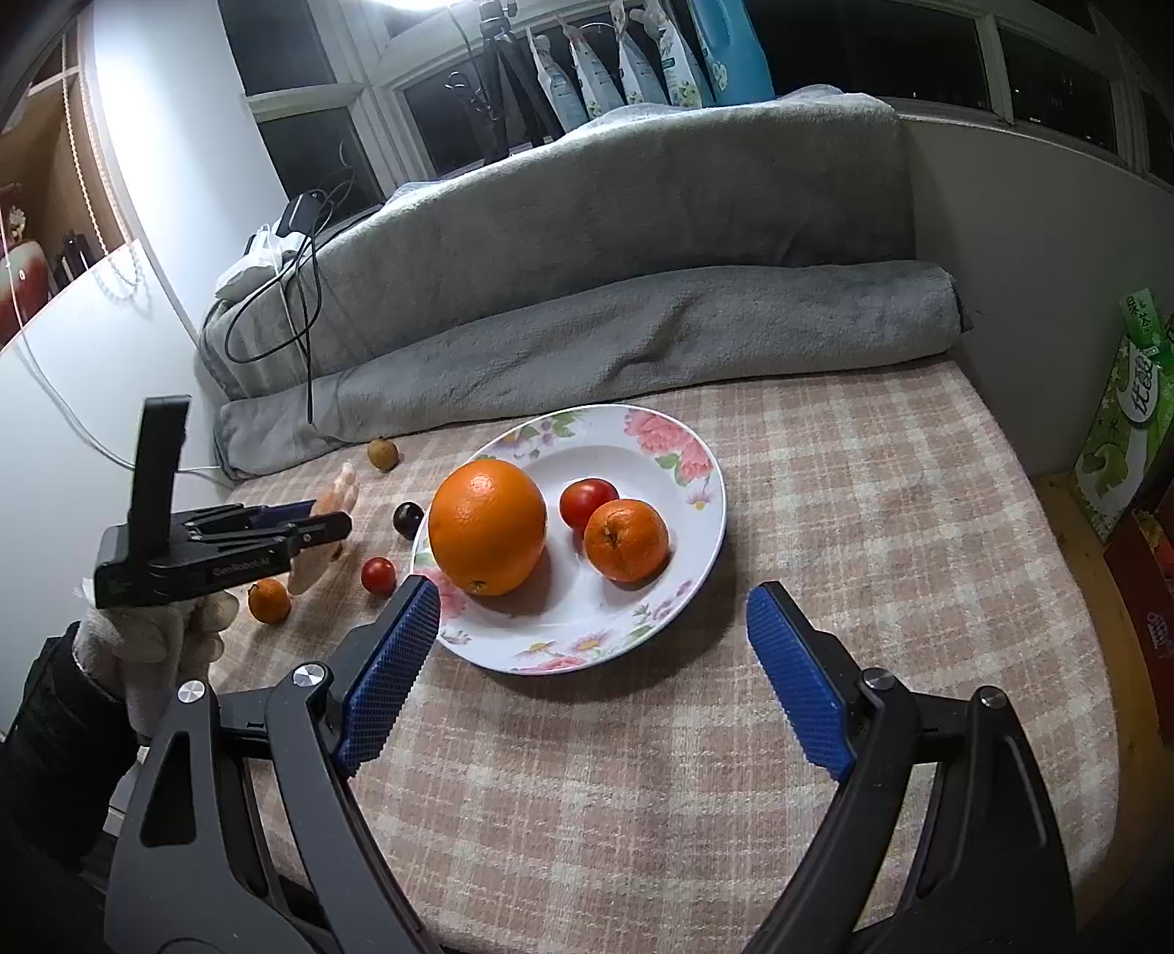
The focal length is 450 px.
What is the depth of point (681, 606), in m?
0.176
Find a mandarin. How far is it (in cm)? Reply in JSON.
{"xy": [626, 539], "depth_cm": 20.5}
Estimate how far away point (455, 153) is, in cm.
93.5
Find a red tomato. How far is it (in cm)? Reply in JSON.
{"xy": [587, 500], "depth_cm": 24.1}
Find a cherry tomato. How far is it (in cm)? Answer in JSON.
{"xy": [378, 573], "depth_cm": 26.7}
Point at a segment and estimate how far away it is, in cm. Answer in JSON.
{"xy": [340, 487], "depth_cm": 28.2}
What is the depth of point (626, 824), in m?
0.139
